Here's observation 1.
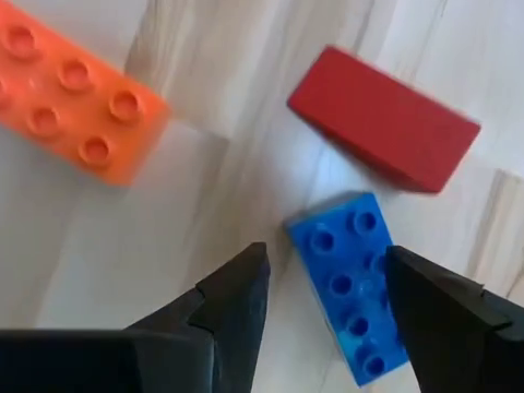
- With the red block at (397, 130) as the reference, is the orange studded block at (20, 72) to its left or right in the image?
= left
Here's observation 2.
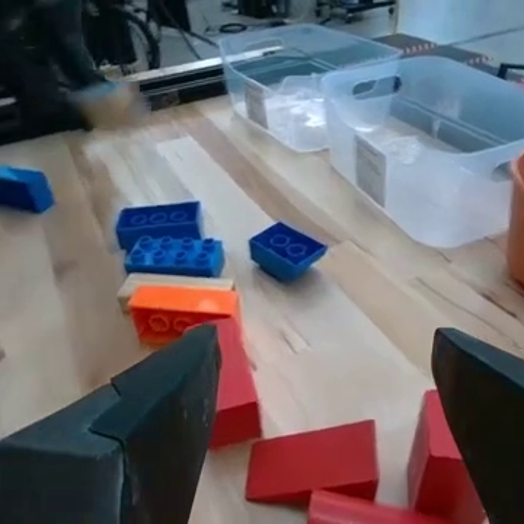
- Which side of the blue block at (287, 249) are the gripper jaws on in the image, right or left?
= right
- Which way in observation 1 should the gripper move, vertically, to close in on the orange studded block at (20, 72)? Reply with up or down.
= up
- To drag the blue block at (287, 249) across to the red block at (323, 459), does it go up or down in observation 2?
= down
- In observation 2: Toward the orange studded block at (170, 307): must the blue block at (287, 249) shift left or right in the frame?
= left
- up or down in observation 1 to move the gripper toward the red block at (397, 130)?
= up
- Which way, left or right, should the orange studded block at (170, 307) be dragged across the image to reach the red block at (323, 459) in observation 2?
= right
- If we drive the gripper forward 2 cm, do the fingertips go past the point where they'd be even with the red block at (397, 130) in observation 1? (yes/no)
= no
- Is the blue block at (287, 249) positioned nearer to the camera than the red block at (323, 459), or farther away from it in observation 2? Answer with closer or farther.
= farther
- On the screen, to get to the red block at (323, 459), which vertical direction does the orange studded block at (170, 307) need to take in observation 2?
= down
